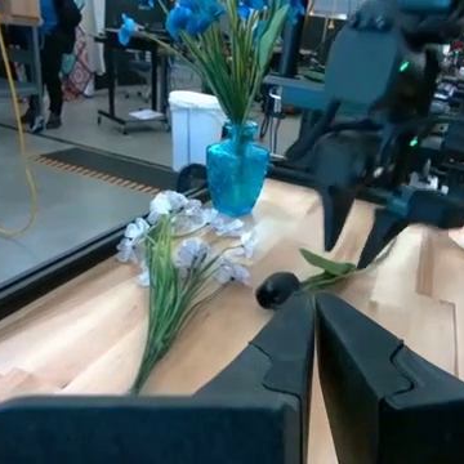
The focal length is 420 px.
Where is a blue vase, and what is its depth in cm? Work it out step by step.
Position in the image: (237, 156)
Endpoints: (237, 125), (237, 215)
Apparent span = 215 - 125 = 90 px
True span ≈ 12.5 cm
Distance from the camera = focal length × true span / apparent span = 420 × 12.5 / 90 = 58.3 cm
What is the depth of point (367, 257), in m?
0.42
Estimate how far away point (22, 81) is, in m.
3.96
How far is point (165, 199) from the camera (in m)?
0.43
